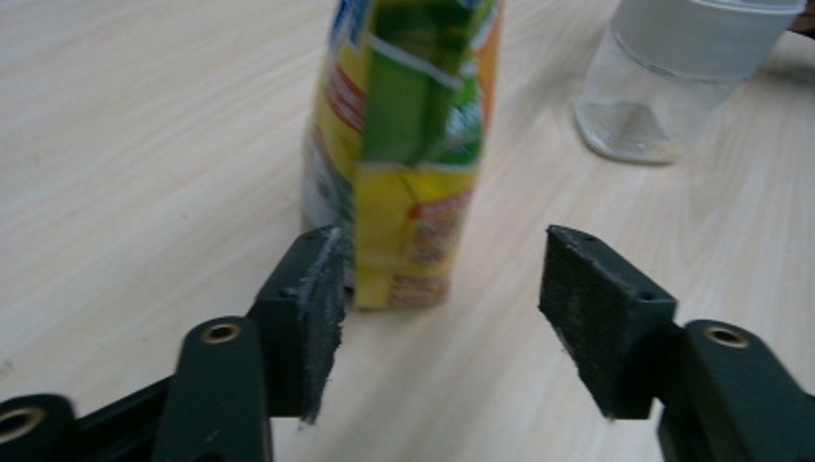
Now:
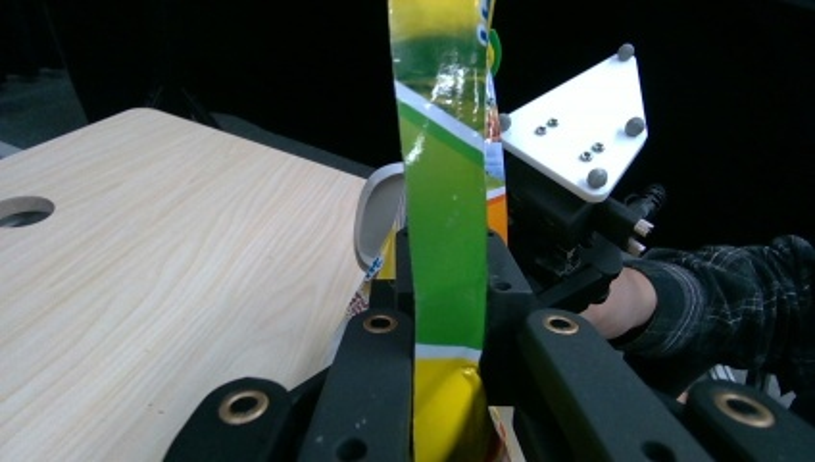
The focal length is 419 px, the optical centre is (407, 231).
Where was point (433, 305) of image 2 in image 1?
moved
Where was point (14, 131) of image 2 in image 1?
out of view
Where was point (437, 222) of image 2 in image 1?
moved
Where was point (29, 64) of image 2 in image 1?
out of view
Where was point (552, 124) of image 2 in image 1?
out of view
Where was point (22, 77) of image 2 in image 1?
out of view
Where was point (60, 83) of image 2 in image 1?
out of view
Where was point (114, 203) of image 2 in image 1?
out of view
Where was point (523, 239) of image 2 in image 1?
out of view
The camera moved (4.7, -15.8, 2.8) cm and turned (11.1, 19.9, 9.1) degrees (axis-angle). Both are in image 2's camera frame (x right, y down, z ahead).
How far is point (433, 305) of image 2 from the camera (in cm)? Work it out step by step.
Match in image 1: it moved, so can't triangulate
Depth ≈ 6.8 cm
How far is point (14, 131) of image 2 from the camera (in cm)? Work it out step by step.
Match in image 1: out of view, so can't triangulate
Depth ≈ 157.2 cm
